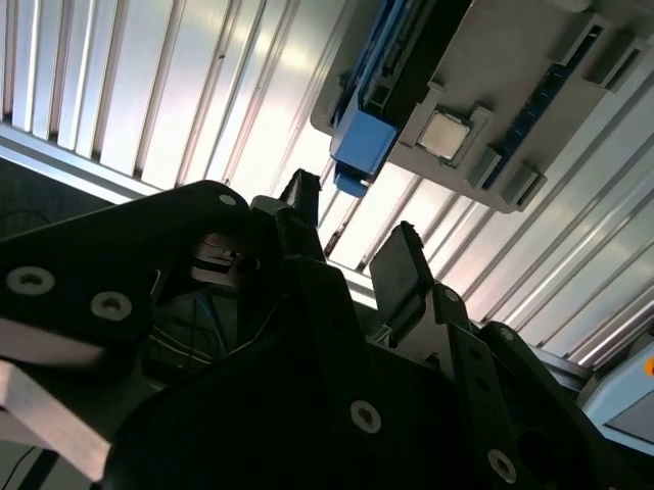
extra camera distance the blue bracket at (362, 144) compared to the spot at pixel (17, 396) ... 13.0cm
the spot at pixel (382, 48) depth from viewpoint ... 19.7cm
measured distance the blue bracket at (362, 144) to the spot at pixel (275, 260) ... 10.8cm
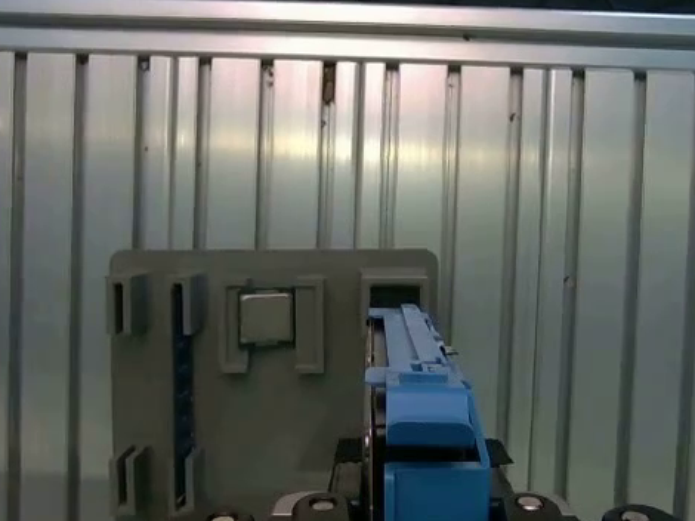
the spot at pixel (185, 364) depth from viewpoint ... 36.6cm
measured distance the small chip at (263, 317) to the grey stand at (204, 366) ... 5.2cm
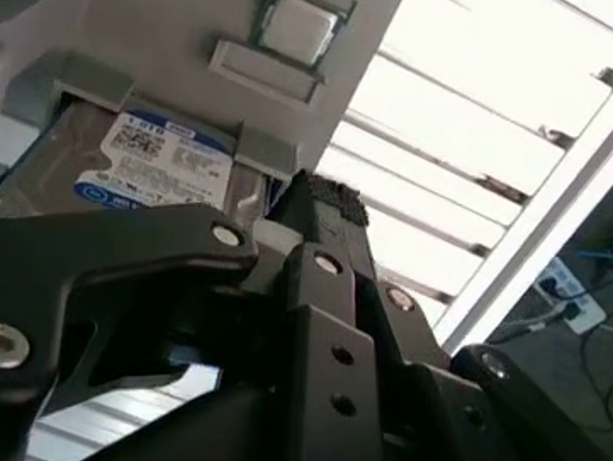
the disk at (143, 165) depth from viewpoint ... 29.5cm
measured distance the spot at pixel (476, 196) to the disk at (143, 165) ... 19.8cm
